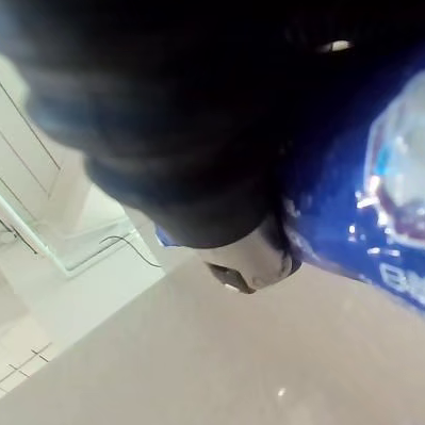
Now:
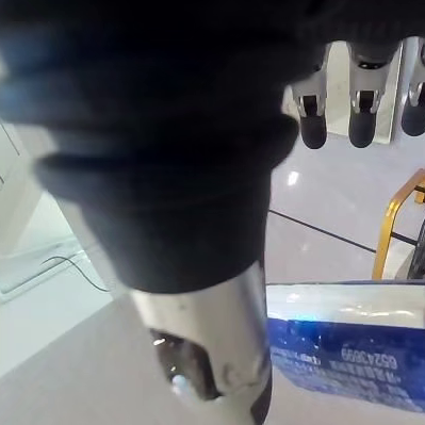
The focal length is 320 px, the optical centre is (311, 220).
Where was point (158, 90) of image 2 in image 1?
on the gripper
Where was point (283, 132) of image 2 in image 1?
on the gripper
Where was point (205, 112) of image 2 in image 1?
on the gripper
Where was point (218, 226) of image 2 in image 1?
on the gripper
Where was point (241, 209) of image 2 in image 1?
on the gripper
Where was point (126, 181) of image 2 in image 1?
on the gripper
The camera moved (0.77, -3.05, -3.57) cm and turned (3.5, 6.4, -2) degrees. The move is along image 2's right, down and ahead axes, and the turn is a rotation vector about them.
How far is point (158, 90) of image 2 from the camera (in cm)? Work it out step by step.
In image 1: it moves with the camera, so can't triangulate
Depth ≈ 4.1 cm
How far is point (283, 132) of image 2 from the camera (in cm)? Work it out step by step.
In image 1: it moves with the camera, so can't triangulate
Depth ≈ 5.9 cm
